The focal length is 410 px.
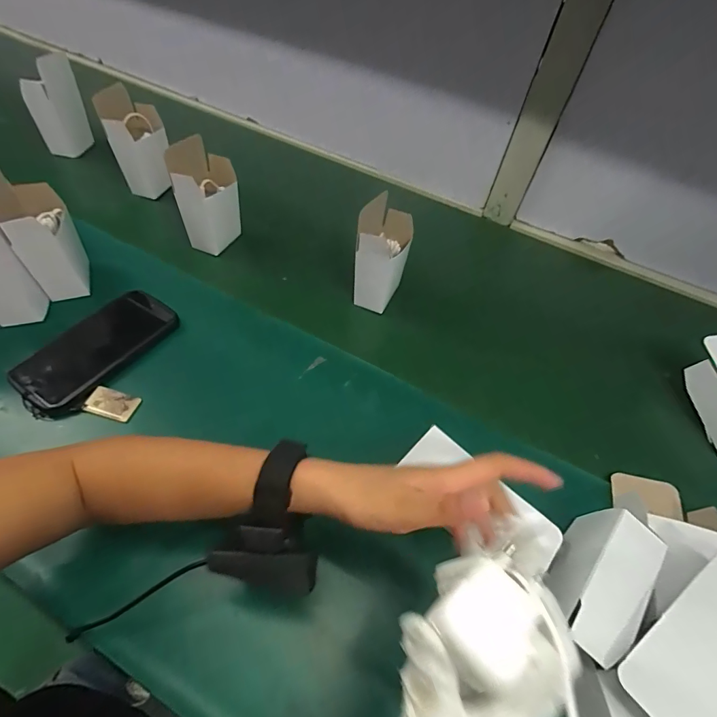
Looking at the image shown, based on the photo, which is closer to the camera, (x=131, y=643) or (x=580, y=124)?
(x=131, y=643)

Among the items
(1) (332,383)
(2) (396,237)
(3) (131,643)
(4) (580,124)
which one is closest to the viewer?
(3) (131,643)

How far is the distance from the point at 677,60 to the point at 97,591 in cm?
86.5

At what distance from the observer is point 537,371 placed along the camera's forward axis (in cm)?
57.7

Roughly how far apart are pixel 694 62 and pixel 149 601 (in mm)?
854

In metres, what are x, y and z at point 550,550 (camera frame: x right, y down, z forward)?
(0.159, 0.159, 0.339)

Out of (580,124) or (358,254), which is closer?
(358,254)

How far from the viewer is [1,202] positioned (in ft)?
1.411

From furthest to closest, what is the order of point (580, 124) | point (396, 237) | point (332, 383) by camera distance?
point (580, 124) → point (396, 237) → point (332, 383)

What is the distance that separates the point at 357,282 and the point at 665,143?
0.507 meters

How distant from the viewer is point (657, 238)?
2.253 feet

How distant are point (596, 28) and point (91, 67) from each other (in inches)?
41.31

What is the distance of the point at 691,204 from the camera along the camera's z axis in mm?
644

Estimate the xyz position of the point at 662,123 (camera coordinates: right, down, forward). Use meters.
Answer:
(0.432, -0.334, 0.584)

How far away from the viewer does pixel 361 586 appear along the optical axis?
1.154 ft

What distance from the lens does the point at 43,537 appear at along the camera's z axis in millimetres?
272

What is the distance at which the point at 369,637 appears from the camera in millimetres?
325

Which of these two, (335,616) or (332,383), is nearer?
(335,616)

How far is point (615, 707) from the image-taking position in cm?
28.0

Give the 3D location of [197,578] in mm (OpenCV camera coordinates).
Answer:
(-135, 184, 343)

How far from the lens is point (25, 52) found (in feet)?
3.629

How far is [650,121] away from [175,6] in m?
1.186

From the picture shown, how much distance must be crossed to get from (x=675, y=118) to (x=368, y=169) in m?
0.476
